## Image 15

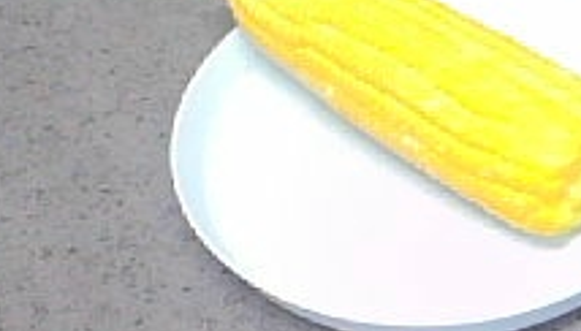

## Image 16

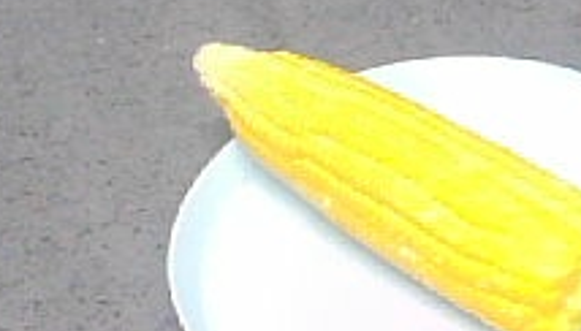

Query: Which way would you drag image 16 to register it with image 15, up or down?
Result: up
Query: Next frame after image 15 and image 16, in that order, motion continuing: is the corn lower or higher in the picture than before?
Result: lower
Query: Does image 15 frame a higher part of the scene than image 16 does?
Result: no
